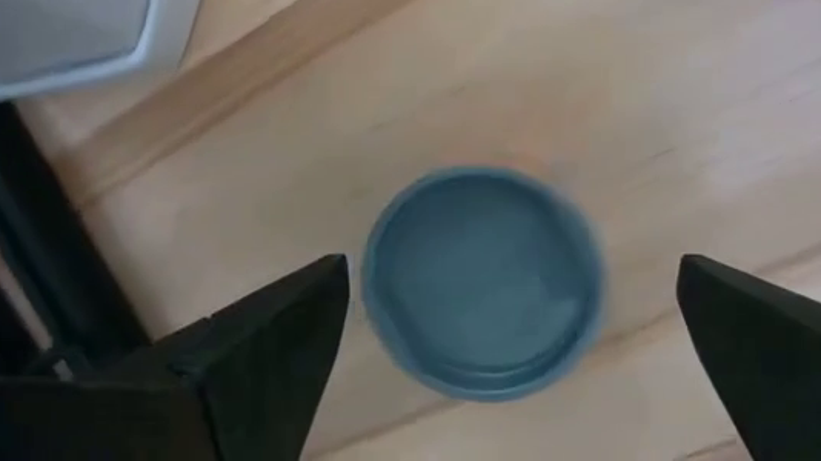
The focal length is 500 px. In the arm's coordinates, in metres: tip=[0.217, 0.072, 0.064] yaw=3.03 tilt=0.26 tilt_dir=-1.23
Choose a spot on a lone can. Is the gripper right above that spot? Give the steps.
Lone can: pixel (485, 281)
Spot straight below the gripper: (520, 232)
Offset right in the image ≈ -0.011 m
Offset up in the image ≈ -0.015 m
Image right, in the arm's axes = (cos(yaw), sin(yaw)) = (cos(3.03), sin(3.03)) = (-0.994, 0.111)
Image up, in the arm's axes = (-sin(yaw), cos(yaw)) = (-0.111, -0.994)
Move = offset right × image right + offset up × image up = -0.011 × (-0.994, 0.111) + (-0.015) × (-0.111, -0.994) = (0.013, 0.014) m
Goal = tip + move = (0.217, 0.072) + (0.013, 0.014) = (0.230, 0.086) m
Length of the move = √(0.013² + 0.014²) = 0.019 m
Lined up (within 0.02 m)? 0.019 < 0.02, so yes
